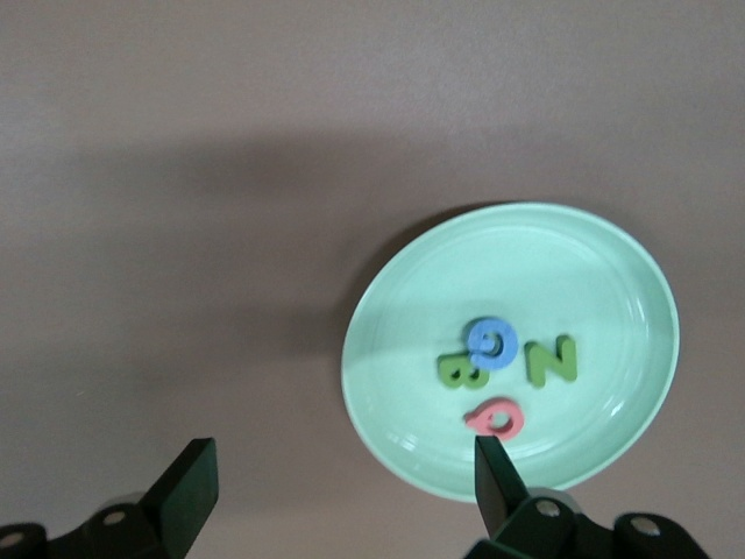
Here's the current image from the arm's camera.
gripper advance needed to reach the blue letter at (495, 340):
116 mm
in-hand camera vertical offset from the gripper's centerline to the blue letter at (495, 340):
up 10 mm
L/R of the blue letter at (495, 340) w.r.t. gripper:
right
